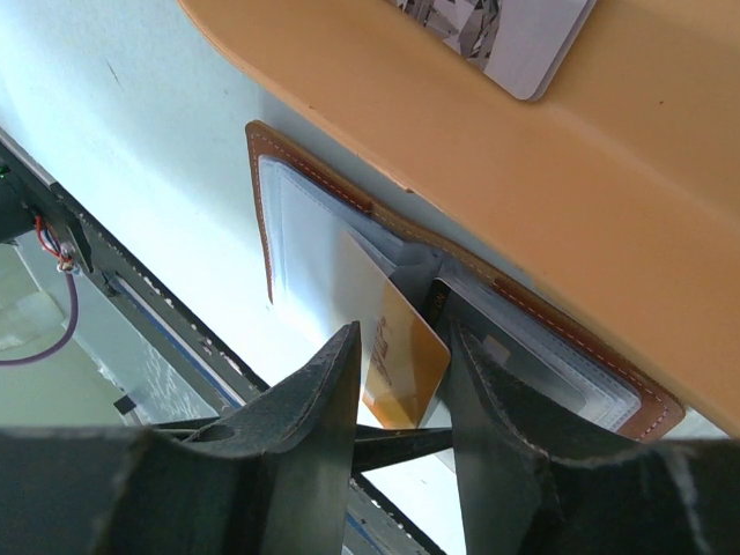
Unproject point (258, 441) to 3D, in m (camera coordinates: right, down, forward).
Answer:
(-0.015, 0.022, 0.069)

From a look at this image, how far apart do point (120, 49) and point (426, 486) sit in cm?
24.7

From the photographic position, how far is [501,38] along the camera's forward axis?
3.68 inches

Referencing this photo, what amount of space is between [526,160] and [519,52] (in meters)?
0.021

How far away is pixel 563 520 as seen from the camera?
5.0 cm

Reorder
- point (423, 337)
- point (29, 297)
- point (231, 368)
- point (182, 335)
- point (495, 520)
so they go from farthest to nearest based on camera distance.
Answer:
1. point (29, 297)
2. point (182, 335)
3. point (231, 368)
4. point (423, 337)
5. point (495, 520)

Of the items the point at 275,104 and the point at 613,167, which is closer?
the point at 613,167

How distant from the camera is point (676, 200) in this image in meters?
0.089

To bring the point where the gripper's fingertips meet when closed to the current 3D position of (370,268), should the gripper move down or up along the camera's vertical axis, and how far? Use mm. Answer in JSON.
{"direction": "up", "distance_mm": 20}

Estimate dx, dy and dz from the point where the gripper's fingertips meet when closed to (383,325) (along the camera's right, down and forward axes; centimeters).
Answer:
(-0.6, -0.2, 0.8)

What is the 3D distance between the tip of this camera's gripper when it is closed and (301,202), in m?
0.056

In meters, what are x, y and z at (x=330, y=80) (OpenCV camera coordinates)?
(-0.007, -0.037, 0.095)

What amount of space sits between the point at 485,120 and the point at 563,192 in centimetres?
2.3

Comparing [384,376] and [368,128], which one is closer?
[368,128]

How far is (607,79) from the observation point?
0.087 m

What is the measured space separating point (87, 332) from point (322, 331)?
71.5 cm

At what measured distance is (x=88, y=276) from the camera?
1.733 ft

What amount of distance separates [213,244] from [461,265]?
0.172 meters

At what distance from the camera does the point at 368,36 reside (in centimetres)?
10.8

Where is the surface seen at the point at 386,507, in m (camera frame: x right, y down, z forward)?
(0.010, 0.139, 0.301)

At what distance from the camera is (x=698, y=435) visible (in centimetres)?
11.6

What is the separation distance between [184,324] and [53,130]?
0.163 meters

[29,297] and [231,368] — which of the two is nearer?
[231,368]

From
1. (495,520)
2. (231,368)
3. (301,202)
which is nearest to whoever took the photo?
(495,520)

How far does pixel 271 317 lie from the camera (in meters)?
0.268

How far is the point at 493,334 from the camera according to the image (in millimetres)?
136

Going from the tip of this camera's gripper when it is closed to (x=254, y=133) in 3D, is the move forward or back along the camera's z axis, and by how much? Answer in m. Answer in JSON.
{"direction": "forward", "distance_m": 0.024}
